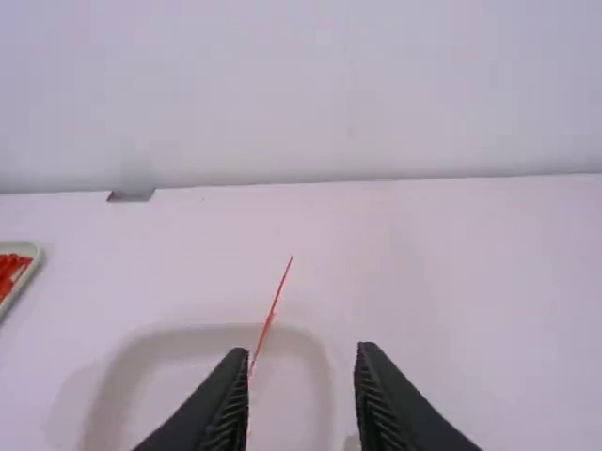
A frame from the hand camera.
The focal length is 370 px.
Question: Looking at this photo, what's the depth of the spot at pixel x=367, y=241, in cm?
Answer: Approximately 46.1 cm.

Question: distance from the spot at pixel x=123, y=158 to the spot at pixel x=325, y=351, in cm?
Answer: Straight line: 42.8 cm.

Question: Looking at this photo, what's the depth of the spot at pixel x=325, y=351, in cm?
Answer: Maybe 30.9 cm.

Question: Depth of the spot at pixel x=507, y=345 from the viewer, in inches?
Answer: About 13.7 in.

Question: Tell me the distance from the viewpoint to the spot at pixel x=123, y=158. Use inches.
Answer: The camera is 21.6 in from the spot at pixel x=123, y=158.

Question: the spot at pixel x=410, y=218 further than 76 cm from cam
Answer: nope

